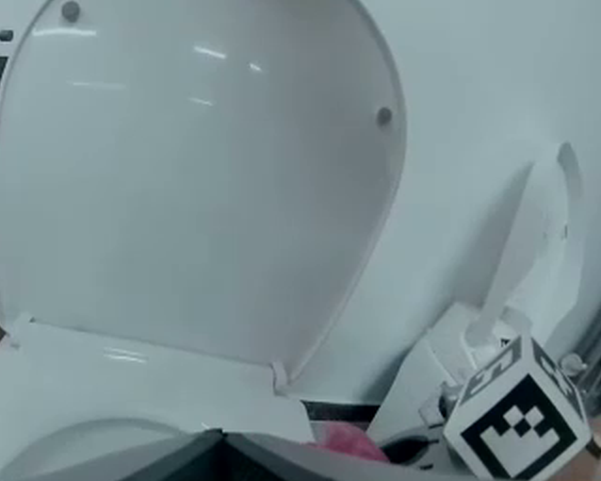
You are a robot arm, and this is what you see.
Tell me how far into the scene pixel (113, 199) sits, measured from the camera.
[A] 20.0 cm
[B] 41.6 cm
[A] 20.0 cm
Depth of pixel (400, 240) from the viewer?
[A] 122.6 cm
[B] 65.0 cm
[B] 65.0 cm
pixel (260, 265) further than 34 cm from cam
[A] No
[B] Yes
[A] No
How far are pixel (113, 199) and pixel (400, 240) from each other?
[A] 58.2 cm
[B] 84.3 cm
[A] 58.2 cm
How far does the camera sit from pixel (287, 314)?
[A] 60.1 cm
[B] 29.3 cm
[B] 29.3 cm
